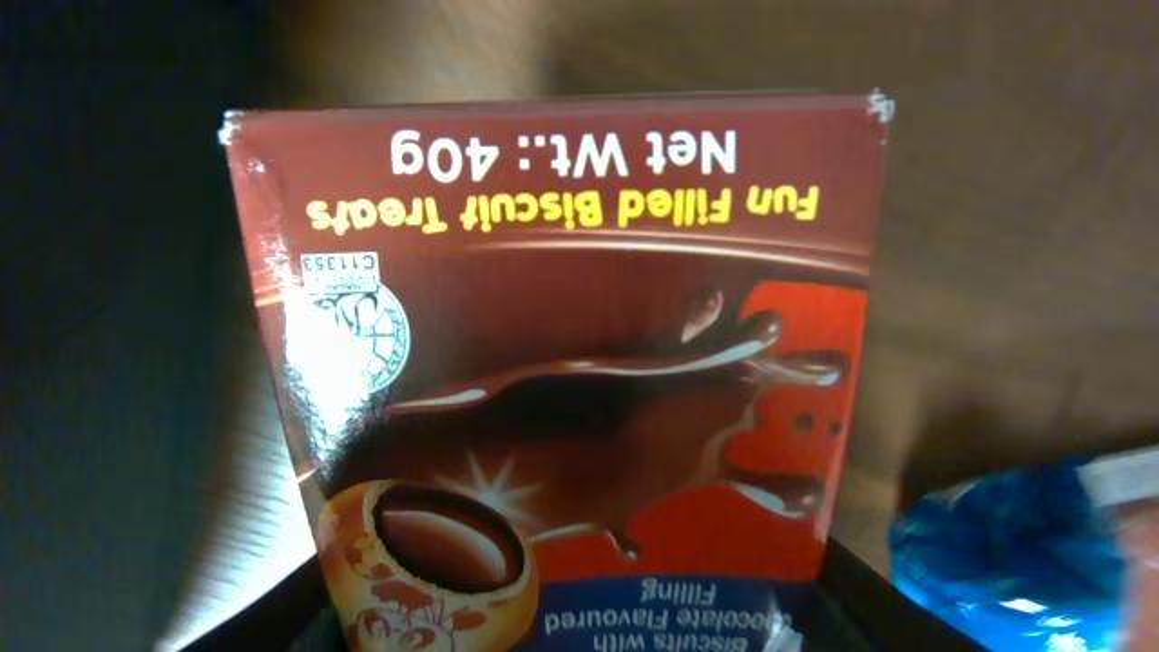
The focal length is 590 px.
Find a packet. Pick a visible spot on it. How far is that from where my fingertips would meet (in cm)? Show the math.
Where the fingertips would meet: at (573, 539), depth: about 9.5 cm
Packet: at (562, 274), depth: about 5.4 cm
Forward = object depth - fingertip depth = 5.4 - 9.5 = -4.1 cm
Right of the fingertips: about -0.1 cm
Down from the fingertips: about -3.9 cm
Straight-line distance = sqrt(forward^2 + right^2 + down^2) = sqrt((-4.1)^2 + (-0.1)^2 + (-3.9)^2) = 5.7 cm
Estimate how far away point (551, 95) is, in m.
0.128
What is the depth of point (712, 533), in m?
0.061
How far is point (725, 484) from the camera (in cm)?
6.0
